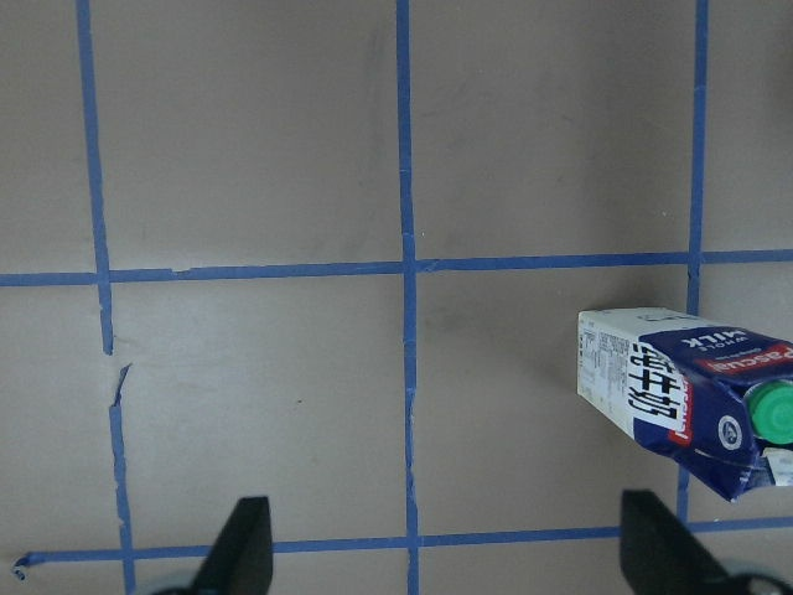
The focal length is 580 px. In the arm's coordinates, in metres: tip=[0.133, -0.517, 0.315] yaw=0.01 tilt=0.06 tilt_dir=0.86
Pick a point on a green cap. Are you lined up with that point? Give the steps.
Green cap: pixel (770, 397)
Where the gripper would land: (399, 341)
Offset right in the picture ≈ 0.183 m
Offset up in the picture ≈ -0.007 m
Picture right, in the arm's axes = (cos(yaw), sin(yaw)) = (cos(0.01), sin(0.01)) = (1.000, 0.010)
Picture up, in the arm's axes = (-sin(yaw), cos(yaw)) = (-0.010, 1.000)
Move = offset right × picture right + offset up × picture up = 0.183 × (1.000, 0.010) + (-0.007) × (-0.010, 1.000) = (0.183, -0.005) m
Target = tip + move = (0.133, -0.517) + (0.183, -0.005) = (0.316, -0.522) m
Distance to move = √(0.183² + (-0.005)²) = 0.183 m
Lined up (within 0.02 m)? 0.183 ≥ 0.02, so no
